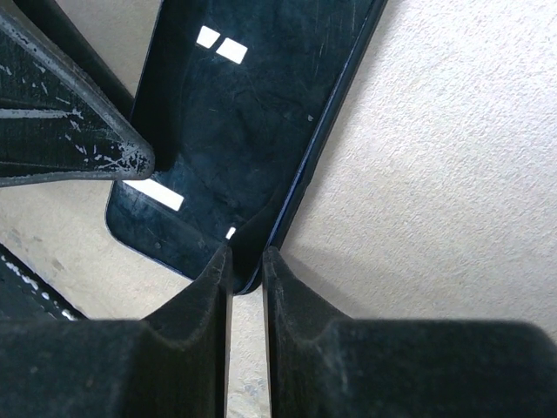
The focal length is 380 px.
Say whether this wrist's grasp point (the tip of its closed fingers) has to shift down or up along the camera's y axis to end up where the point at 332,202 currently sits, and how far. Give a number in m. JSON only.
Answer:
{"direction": "up", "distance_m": 0.020}

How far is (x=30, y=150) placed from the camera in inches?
4.50

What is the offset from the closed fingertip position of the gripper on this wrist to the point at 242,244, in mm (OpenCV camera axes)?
(-2, -4, 0)

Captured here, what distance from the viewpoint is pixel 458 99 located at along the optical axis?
0.420 feet

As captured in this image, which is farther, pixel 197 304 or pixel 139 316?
pixel 139 316

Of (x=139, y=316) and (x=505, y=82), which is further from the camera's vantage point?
(x=139, y=316)

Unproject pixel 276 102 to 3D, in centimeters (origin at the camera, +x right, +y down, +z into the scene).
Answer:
(-0.1, -3.7, 13.4)

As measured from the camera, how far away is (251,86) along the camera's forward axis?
13.5 centimetres

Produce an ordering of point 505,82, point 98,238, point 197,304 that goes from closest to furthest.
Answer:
point 197,304 < point 505,82 < point 98,238

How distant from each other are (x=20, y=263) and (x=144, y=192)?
0.133 meters

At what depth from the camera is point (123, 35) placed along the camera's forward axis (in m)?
0.161

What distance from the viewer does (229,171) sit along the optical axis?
0.144 metres

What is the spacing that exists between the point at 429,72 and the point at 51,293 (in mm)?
230

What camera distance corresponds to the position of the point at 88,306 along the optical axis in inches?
8.37

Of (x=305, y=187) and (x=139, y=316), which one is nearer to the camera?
(x=305, y=187)

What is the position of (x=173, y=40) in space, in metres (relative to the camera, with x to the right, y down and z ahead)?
(-0.039, -0.063, 0.139)

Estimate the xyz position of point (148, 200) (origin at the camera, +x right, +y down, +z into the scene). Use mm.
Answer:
(-55, -3, 155)

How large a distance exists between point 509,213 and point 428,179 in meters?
0.028

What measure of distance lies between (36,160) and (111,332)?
10.9 centimetres

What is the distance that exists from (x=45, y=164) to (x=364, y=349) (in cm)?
12.3

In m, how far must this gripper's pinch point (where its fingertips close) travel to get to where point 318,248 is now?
0.030

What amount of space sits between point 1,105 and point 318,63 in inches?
3.87

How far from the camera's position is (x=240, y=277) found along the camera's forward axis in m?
0.152

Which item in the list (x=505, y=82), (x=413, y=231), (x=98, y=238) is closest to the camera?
(x=505, y=82)

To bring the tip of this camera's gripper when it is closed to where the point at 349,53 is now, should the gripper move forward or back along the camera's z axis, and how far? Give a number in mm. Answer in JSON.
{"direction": "back", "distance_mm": 24}

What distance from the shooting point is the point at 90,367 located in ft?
0.101

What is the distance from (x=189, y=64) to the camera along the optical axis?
0.139 meters
